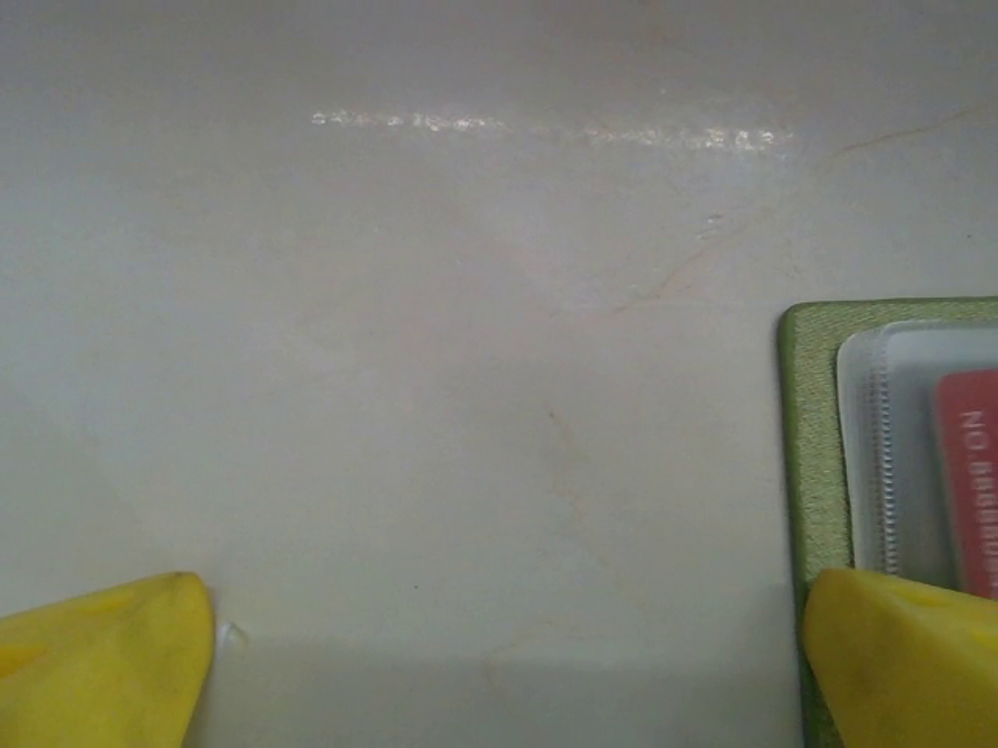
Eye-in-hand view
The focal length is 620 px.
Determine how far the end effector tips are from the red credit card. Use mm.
74 millimeters
